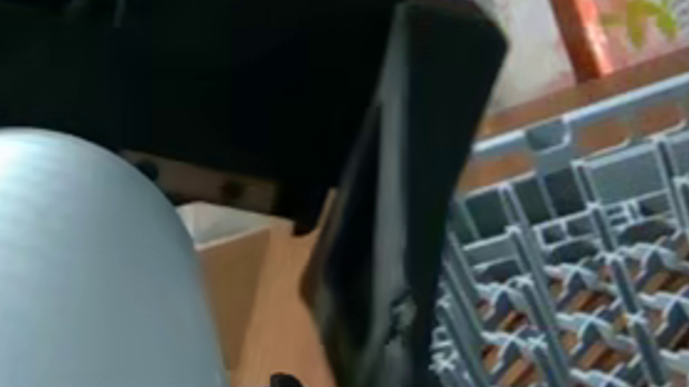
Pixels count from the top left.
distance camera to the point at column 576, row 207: 66.6 cm
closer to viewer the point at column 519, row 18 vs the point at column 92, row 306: The point at column 92, row 306
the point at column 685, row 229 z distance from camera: 61.1 cm
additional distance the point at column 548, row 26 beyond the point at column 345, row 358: 73.6 cm
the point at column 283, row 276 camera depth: 81.1 cm
